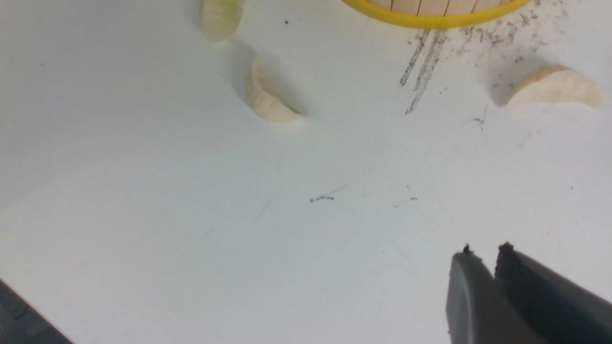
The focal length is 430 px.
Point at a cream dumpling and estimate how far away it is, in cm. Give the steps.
Position in the image: (265, 96)
Edges: (249, 73), (283, 122)
Size in pixels = √((283 − 249)² + (122 − 73)²) = 60 px
Actual size ≈ 4.3 cm
Depth = focal length × actual size / size in pixels = 430 × 4.3 / 60 = 30.8 cm
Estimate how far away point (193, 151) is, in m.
0.319
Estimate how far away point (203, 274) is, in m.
0.301
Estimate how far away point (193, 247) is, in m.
0.305
